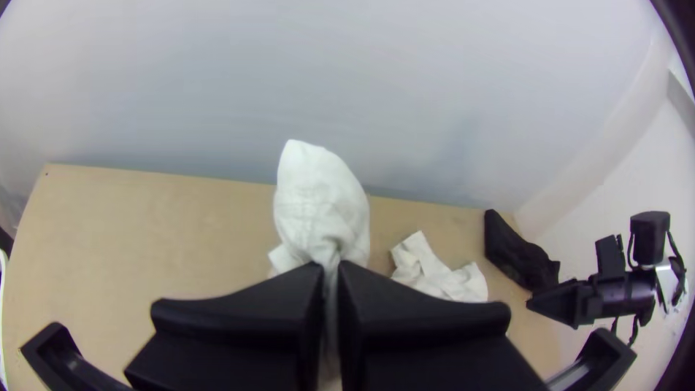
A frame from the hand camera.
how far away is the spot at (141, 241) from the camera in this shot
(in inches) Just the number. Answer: 10.0
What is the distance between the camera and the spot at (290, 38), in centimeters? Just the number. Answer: 26.0
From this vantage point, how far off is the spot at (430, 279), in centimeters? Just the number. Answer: 39.0
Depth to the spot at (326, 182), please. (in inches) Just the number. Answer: 4.8
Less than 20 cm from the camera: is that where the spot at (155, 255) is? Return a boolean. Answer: False
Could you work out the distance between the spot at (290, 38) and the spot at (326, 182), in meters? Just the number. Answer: 0.239
